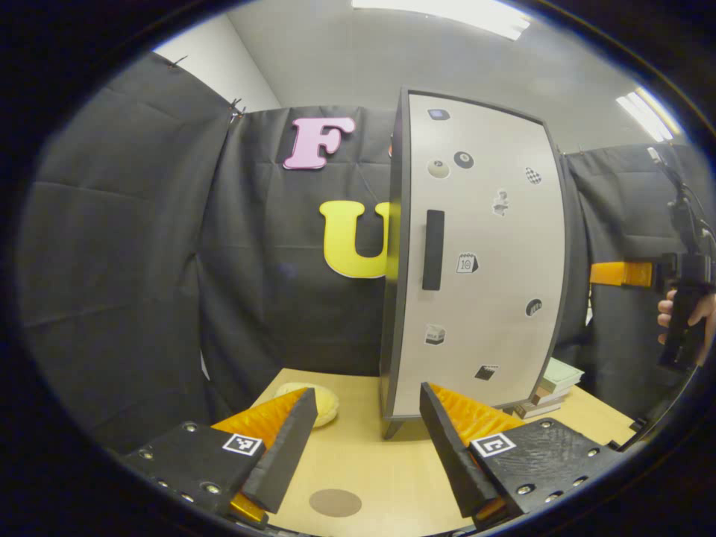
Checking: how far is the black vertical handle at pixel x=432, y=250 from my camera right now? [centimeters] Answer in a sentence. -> Seen from the camera, the black vertical handle at pixel x=432, y=250 lies at a depth of 39.4 centimetres.
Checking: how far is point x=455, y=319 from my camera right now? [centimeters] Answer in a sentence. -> Seen from the camera, point x=455, y=319 lies at a depth of 40.8 centimetres.
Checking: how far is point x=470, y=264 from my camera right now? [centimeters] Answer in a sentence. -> Seen from the camera, point x=470, y=264 lies at a depth of 40.2 centimetres.
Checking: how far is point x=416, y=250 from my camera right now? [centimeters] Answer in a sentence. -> Seen from the camera, point x=416, y=250 lies at a depth of 41.0 centimetres.
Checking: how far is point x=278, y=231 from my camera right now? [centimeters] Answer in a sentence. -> Seen from the camera, point x=278, y=231 lies at a depth of 88.4 centimetres.
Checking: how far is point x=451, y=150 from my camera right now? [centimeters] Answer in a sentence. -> Seen from the camera, point x=451, y=150 lies at a depth of 39.6 centimetres.
